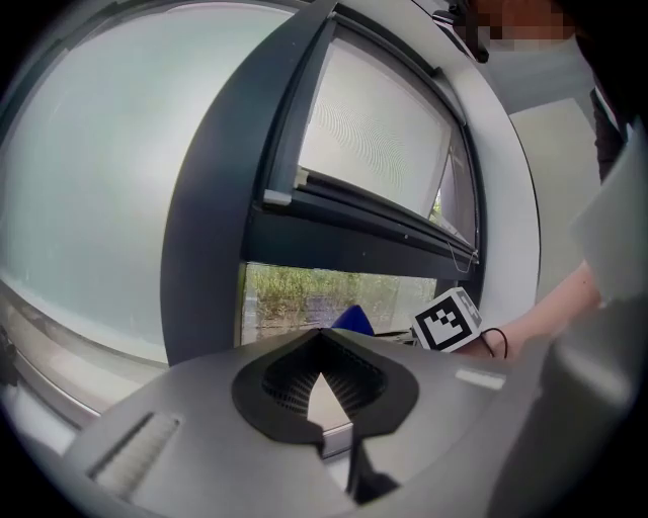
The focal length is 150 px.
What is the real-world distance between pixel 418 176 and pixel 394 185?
0.642ft

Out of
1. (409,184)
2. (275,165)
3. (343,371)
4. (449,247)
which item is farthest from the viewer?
(409,184)

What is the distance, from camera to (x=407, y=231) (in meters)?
0.262

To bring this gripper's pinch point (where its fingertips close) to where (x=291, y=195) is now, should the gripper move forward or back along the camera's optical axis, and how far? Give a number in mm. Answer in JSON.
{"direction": "forward", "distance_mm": 62}

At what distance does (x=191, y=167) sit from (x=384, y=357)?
0.206 m

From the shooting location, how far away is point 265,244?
0.181m

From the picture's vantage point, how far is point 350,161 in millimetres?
480

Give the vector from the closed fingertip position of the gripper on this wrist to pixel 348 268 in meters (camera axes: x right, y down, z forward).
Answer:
(0.033, -0.036, 0.123)

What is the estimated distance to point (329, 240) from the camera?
217mm

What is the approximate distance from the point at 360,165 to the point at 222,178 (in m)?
0.513

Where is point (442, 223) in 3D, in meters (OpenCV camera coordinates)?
(0.639, -0.181, 0.677)

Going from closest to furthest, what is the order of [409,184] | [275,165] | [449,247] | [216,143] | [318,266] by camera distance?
[216,143], [275,165], [318,266], [449,247], [409,184]

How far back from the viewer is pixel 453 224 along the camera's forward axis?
2.054 feet

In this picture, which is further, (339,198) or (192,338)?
(339,198)

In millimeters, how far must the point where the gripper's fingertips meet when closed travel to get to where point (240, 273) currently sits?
101

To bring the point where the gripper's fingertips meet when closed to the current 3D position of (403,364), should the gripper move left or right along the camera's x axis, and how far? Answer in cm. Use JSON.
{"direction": "right", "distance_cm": 2.9}

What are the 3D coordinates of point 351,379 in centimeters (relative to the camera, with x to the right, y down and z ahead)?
(1.7, 7.1, 7.4)

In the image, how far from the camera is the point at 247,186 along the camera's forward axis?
0.420 ft

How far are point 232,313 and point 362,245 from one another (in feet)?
0.665

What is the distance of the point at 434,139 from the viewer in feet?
1.944

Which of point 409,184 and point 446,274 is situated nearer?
point 446,274

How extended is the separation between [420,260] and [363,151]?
0.438 metres

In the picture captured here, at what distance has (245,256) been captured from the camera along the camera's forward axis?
0.165 meters

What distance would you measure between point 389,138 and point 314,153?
0.342 meters

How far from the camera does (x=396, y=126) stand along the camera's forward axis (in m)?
0.500

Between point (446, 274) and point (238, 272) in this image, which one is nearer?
point (238, 272)

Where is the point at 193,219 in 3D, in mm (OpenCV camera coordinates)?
(-114, -34, 111)
